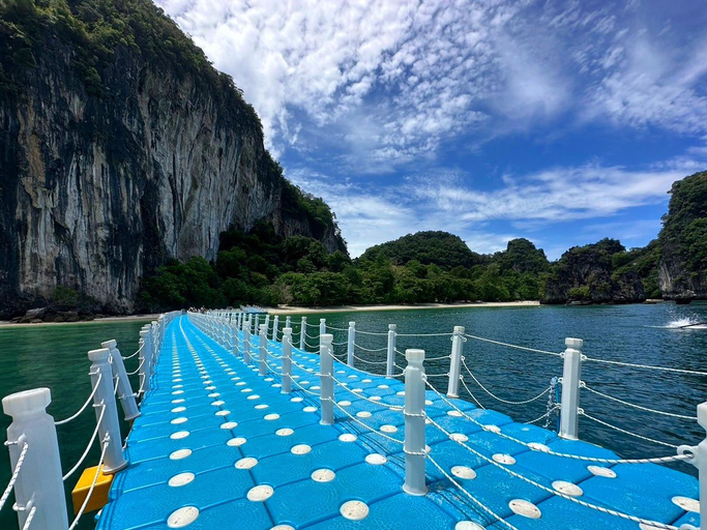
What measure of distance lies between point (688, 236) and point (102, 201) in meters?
98.9

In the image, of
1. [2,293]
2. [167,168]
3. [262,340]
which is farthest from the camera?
[167,168]

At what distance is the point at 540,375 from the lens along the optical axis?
12.2m

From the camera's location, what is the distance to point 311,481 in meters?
2.89

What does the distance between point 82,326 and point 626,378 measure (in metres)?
36.3

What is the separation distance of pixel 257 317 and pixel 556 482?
402 inches

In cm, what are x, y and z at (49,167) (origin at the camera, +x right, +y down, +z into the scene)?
(-2954, -946, 3139)

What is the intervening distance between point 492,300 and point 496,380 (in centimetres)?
7489

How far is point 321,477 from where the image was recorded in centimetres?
296

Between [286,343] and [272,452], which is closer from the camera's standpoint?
[272,452]

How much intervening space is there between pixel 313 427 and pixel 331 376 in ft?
2.09

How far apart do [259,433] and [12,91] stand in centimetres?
4378

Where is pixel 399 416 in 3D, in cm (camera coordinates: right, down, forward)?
(58, 199, 447)

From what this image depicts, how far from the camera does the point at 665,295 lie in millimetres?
71397

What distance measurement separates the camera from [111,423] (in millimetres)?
3106

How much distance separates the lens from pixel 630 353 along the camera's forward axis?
56.1 feet

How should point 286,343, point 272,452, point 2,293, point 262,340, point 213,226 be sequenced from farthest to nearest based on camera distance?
point 213,226 > point 2,293 > point 262,340 > point 286,343 > point 272,452

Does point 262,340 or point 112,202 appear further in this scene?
point 112,202

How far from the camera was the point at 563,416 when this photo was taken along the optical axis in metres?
3.92

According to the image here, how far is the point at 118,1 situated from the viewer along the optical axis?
1579 inches

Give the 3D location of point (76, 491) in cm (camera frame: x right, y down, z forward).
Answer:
(-233, 189, 272)

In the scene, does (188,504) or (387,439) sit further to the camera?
(387,439)

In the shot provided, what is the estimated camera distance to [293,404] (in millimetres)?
4968
